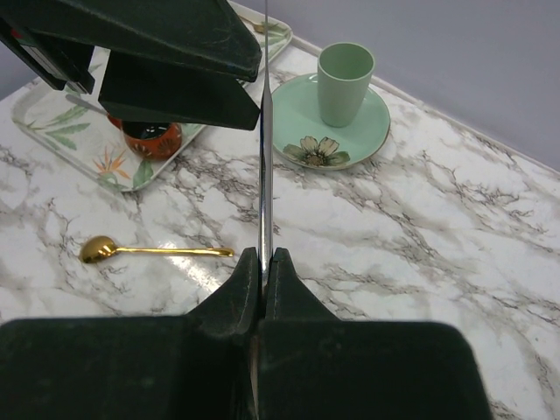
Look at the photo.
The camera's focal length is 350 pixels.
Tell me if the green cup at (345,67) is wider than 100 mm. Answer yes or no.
no
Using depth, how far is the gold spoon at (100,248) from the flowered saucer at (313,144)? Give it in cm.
33.7 cm
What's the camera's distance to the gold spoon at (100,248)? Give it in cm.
45.6 cm
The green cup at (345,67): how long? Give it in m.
0.119 m
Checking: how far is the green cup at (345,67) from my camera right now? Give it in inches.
19.5 in
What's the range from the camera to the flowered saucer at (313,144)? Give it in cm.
52.9 cm
